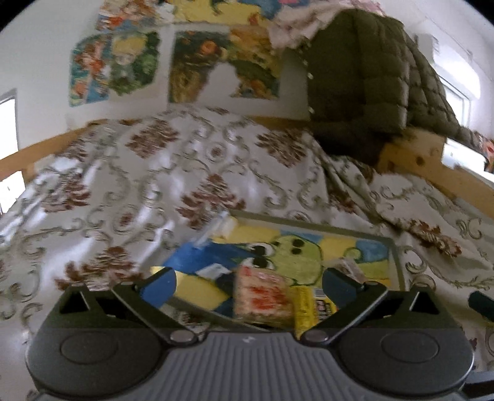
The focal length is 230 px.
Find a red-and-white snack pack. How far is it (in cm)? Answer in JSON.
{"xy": [262, 296], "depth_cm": 26.8}
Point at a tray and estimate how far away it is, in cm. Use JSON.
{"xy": [378, 257], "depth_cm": 37.6}
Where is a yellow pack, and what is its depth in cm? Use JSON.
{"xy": [309, 308], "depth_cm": 24.4}
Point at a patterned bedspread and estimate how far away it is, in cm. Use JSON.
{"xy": [139, 185], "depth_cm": 49.9}
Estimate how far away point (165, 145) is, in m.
0.586
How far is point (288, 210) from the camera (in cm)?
53.5
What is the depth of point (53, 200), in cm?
37.2
